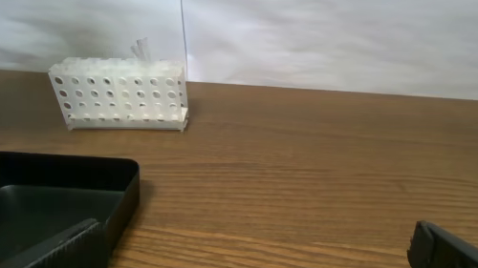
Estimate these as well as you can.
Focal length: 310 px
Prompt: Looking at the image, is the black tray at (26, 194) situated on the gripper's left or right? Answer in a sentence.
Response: To reach the black tray at (26, 194), the hand has to go left.

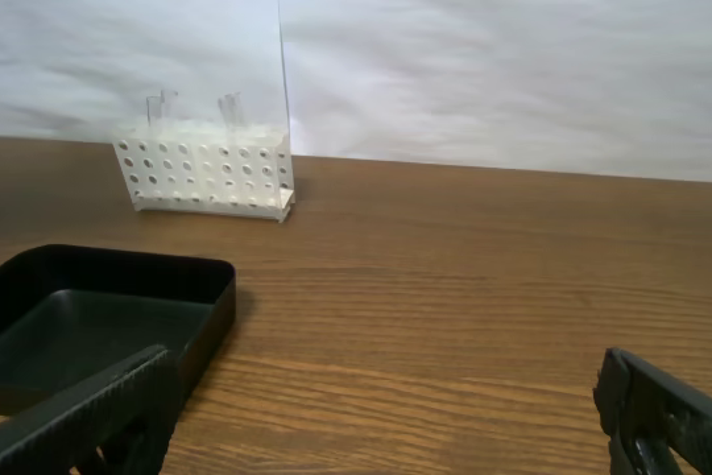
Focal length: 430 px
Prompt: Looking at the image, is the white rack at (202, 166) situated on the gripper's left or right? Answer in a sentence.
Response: To reach the white rack at (202, 166), the hand has to go left.

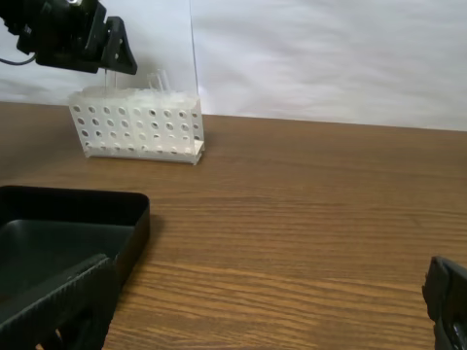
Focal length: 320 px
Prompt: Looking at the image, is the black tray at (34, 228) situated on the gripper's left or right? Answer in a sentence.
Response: To reach the black tray at (34, 228), the hand has to go left.

